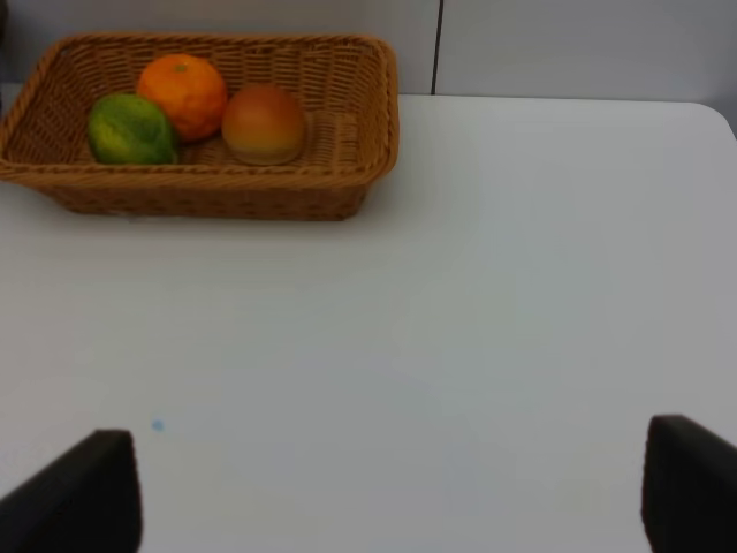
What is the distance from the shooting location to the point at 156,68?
0.569m

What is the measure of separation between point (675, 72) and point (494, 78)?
161 millimetres

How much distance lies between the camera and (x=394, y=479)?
1.321ft

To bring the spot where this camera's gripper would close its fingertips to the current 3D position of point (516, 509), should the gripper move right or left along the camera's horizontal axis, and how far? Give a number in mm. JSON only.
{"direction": "right", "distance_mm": 79}

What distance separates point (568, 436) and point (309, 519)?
162mm

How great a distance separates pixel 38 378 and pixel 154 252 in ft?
0.412

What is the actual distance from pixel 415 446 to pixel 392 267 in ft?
0.492

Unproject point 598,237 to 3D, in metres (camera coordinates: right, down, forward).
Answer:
(0.179, -0.033, 0.540)

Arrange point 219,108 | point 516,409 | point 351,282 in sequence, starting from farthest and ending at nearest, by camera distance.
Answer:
1. point 219,108
2. point 351,282
3. point 516,409

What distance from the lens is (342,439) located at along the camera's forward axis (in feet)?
1.382

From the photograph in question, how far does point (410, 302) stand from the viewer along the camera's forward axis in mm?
496

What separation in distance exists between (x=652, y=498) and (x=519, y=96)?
23.37 inches

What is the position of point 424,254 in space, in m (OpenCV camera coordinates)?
(0.044, -0.021, 0.529)

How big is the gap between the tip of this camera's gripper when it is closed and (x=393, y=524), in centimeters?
28.5

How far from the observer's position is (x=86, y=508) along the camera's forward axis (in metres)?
0.100

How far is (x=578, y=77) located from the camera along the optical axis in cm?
64.4

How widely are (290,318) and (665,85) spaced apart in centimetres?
41.9

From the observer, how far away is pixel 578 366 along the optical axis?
45.7cm

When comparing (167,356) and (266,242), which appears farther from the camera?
(266,242)

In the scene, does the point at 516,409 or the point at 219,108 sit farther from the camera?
the point at 219,108

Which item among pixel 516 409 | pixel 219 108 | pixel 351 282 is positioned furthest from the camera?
pixel 219 108

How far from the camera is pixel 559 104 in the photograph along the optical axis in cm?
66.6

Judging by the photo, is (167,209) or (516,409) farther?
(167,209)

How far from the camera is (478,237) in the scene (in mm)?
542

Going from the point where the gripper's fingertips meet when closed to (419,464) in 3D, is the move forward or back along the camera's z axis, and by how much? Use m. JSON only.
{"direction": "forward", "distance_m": 0.290}

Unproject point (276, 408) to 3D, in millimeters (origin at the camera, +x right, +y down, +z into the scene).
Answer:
(-56, 80, 436)

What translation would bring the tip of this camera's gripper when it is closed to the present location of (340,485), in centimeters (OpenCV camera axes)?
(-2.0, 8.7, 28.1)
